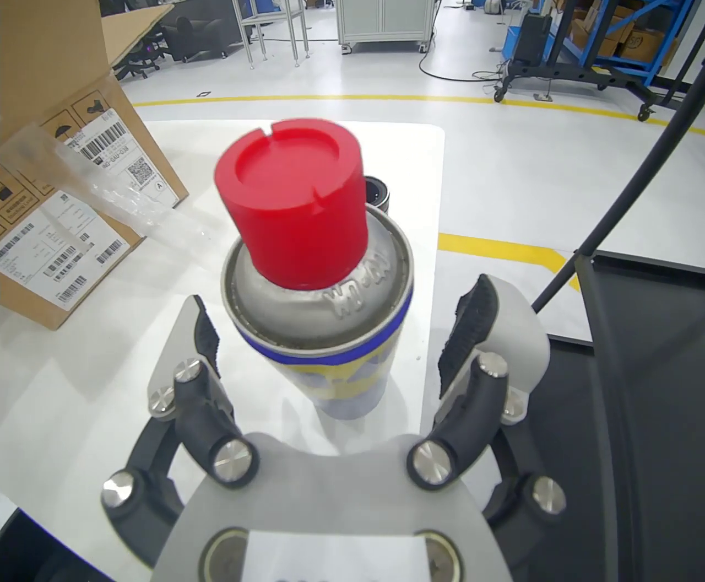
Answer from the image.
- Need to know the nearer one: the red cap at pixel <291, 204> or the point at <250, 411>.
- the red cap at pixel <291, 204>
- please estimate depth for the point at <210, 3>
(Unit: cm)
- about 297.8 cm
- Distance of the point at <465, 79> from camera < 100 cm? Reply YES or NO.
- NO
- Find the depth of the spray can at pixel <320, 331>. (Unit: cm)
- about 7.7 cm
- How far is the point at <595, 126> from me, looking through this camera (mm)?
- about 1540 mm
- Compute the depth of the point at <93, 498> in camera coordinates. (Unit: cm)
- about 18.1 cm
